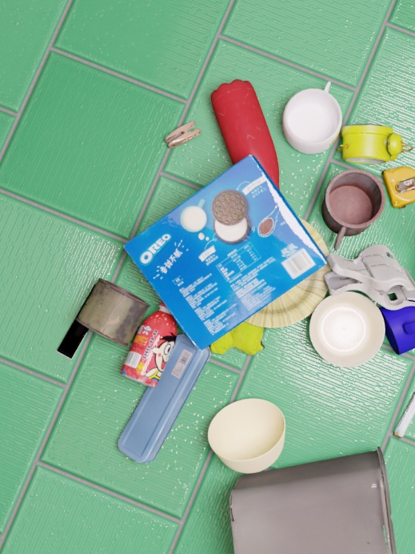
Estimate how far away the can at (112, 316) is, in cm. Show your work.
Edges: (86, 298), (139, 325)
Actual size ~ 9.1 cm
Size in the image = sqrt((139 - 86)**2 + (325 - 298)**2) = 59 px
Focal length ~ 730 px
Depth = focal length * actual size / size in the image = 730 * 9.1 / 59 = 112.6 cm
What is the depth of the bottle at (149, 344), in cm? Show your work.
Edges: (167, 307), (135, 380)
Actual size ~ 12.3 cm
Size in the image = sqrt((167 - 135)**2 + (380 - 307)**2) = 80 px
Depth = focal length * actual size / size in the image = 730 * 12.3 / 80 = 112.2 cm
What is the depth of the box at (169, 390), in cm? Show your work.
Edges: (194, 344), (131, 459)
Actual size ~ 20.7 cm
Size in the image = sqrt((194 - 131)**2 + (459 - 344)**2) = 131 px
Depth = focal length * actual size / size in the image = 730 * 20.7 / 131 = 115.4 cm
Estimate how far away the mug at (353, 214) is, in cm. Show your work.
Edges: (338, 174), (337, 250)
Actual size ~ 11.8 cm
Size in the image = sqrt((338 - 337)**2 + (250 - 174)**2) = 76 px
Depth = focal length * actual size / size in the image = 730 * 11.8 / 76 = 113.3 cm
